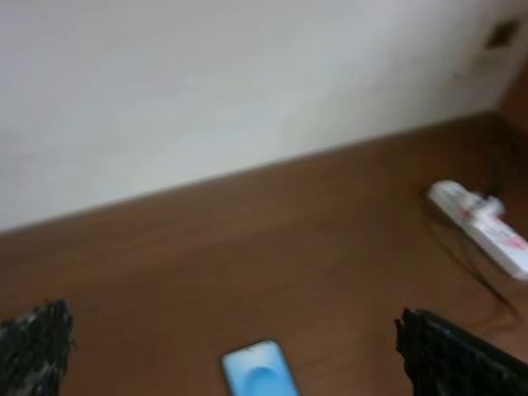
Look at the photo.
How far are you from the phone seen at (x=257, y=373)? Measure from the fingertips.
Around 40.4 centimetres.
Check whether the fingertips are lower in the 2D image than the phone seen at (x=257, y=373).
No.
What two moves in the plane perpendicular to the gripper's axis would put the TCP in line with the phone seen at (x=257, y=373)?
2.0 centimetres right; 32.6 centimetres down.
